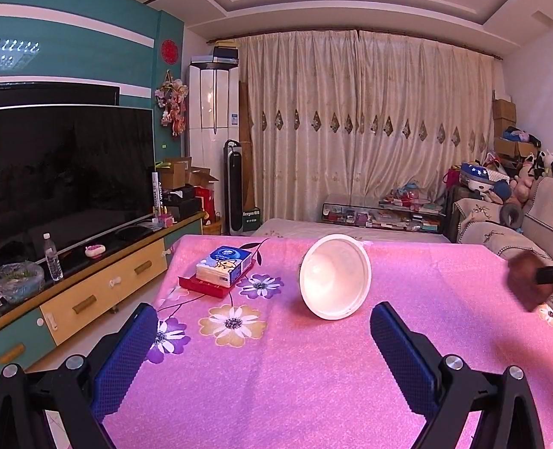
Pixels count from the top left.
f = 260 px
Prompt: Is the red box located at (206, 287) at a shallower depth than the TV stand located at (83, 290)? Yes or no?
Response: yes

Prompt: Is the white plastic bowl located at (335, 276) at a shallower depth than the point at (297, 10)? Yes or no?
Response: yes

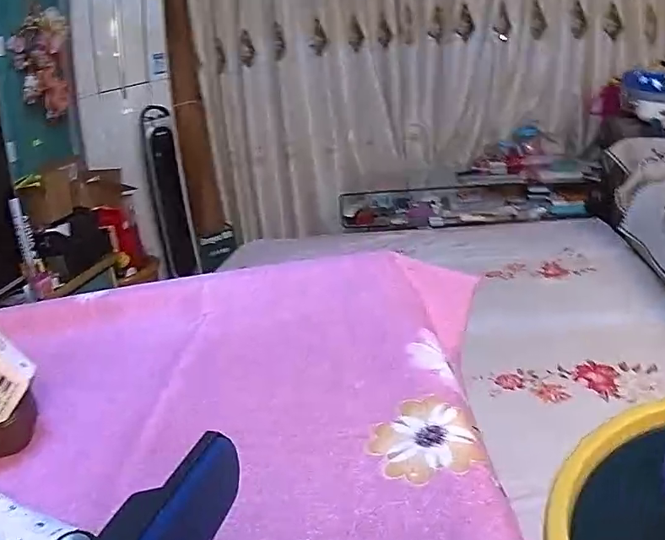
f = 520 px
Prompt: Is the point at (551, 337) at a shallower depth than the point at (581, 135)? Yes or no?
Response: yes

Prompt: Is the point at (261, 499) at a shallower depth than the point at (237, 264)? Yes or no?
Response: yes

